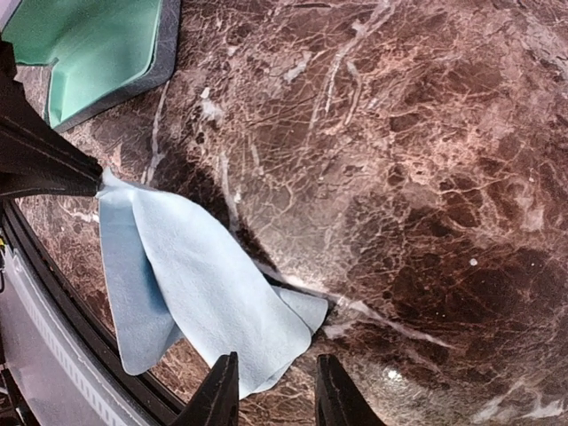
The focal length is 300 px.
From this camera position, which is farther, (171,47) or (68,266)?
(68,266)

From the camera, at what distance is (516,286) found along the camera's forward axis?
0.082m

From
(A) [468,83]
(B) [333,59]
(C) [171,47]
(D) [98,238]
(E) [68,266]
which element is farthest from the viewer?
(E) [68,266]

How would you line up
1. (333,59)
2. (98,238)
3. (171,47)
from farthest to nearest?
(98,238) → (171,47) → (333,59)

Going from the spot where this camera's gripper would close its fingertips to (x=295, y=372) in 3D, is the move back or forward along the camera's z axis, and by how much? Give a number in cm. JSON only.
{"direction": "forward", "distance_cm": 3.0}

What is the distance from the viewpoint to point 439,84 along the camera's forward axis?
0.301 ft

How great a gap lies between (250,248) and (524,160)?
0.376ft

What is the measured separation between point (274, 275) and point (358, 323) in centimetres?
4.0

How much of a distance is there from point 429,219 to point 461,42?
68 millimetres

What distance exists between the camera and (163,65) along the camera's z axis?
0.138 metres

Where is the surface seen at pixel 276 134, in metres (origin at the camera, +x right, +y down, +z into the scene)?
(0.000, -0.033, 0.123)

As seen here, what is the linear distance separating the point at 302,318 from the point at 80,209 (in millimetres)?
187

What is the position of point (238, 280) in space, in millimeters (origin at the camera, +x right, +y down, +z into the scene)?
(-16, 28, 124)

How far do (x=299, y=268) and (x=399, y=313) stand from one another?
0.143ft

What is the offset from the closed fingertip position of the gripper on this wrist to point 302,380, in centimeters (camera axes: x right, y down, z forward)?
(1.1, 2.3, 2.9)

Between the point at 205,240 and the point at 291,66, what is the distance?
8.3 cm

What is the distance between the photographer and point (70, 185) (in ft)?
0.373

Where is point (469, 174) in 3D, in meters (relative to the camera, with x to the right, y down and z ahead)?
(0.067, -0.013, 0.089)

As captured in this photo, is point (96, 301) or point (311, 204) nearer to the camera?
point (311, 204)

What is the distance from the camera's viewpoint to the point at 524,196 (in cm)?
8.0

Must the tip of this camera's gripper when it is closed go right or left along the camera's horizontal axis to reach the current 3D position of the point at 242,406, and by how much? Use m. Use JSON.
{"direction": "left", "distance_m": 0.018}

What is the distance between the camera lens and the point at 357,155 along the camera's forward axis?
108 millimetres

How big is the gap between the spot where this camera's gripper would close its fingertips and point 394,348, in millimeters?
47

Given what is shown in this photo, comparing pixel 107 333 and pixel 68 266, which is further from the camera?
pixel 68 266

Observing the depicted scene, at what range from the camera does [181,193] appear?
5.82 inches

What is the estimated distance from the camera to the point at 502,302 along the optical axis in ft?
0.278

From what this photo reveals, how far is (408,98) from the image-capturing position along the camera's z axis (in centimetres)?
9.8
